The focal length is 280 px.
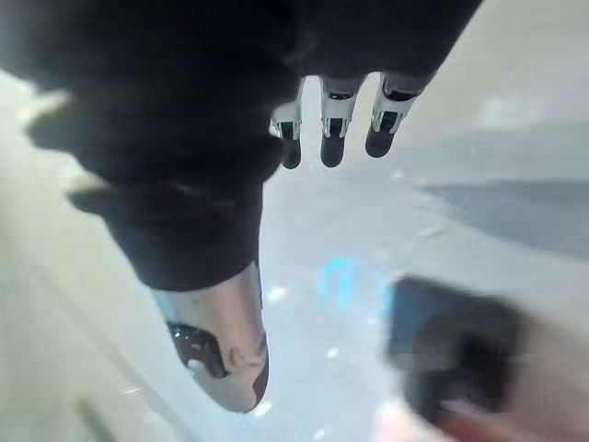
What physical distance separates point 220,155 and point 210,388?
2.86 inches

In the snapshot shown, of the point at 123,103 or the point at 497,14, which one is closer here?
the point at 123,103

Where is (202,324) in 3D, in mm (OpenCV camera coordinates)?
(-22, 24, 71)

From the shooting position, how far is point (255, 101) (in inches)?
1.94

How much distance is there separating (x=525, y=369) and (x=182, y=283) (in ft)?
0.624

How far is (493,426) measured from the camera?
0.504 ft

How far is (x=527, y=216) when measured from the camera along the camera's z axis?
0.152m

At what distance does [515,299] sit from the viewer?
15.4 cm

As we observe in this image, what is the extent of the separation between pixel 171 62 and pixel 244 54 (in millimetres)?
11

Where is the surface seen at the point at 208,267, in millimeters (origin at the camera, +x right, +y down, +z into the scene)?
(-18, 8, 62)

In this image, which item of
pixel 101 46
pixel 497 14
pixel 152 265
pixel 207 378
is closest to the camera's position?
pixel 101 46

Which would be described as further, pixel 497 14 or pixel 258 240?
pixel 497 14

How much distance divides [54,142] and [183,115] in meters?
0.022

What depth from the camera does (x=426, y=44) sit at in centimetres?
6.6

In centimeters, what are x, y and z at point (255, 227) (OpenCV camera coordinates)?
(-0.8, -0.1, 6.7)

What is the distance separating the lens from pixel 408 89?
10.3 centimetres

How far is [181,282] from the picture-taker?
0.063m

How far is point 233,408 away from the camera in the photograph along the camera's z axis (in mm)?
97

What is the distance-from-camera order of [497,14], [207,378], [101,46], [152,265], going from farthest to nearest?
[497,14]
[207,378]
[152,265]
[101,46]

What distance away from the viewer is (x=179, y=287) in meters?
0.063

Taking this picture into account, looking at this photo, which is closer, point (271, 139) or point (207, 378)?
point (271, 139)

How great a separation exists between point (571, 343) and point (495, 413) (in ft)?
0.183

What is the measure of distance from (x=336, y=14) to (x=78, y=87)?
48mm
